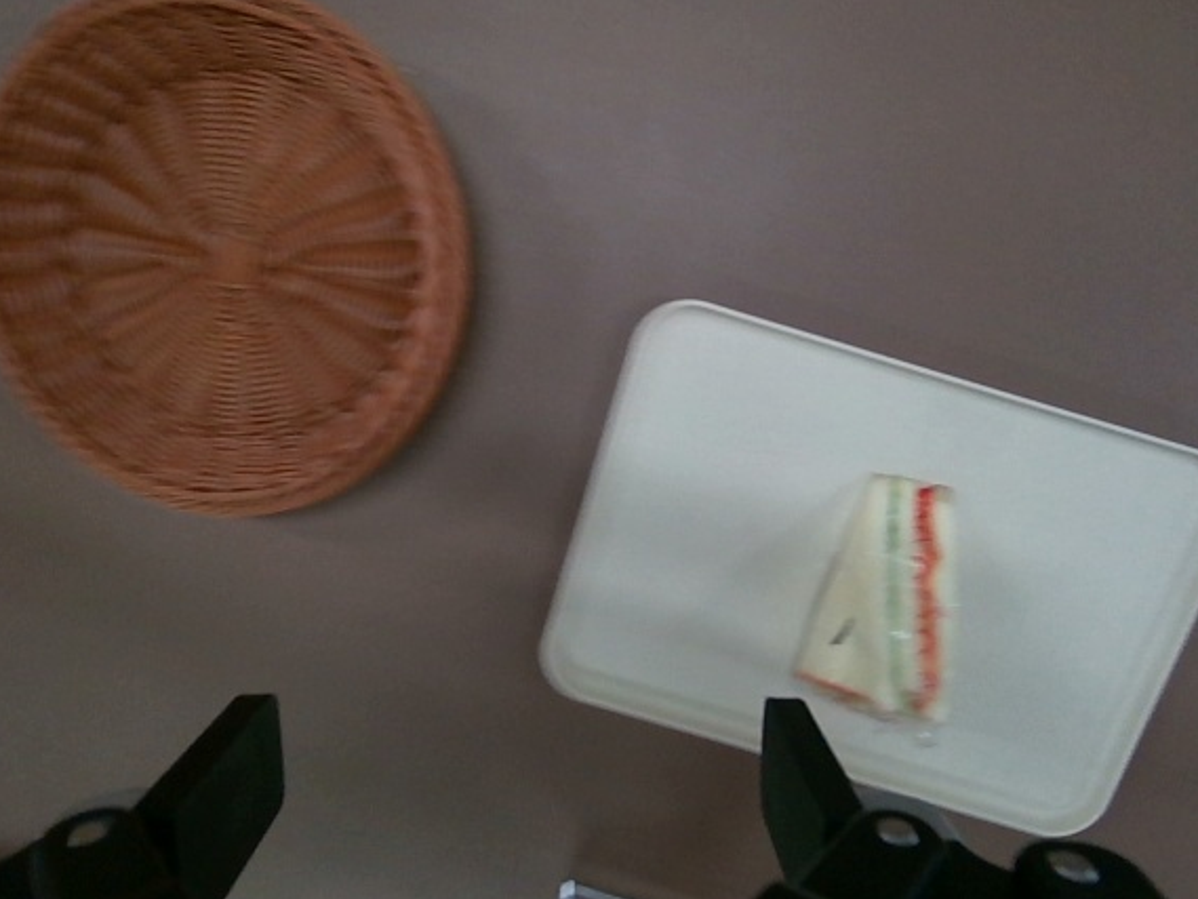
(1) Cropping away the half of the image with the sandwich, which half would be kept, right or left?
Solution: left
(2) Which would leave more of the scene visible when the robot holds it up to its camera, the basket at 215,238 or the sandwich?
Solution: the sandwich
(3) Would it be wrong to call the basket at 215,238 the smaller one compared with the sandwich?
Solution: yes
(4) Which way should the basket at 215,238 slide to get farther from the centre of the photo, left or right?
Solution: left
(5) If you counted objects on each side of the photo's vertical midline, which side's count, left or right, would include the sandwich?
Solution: right
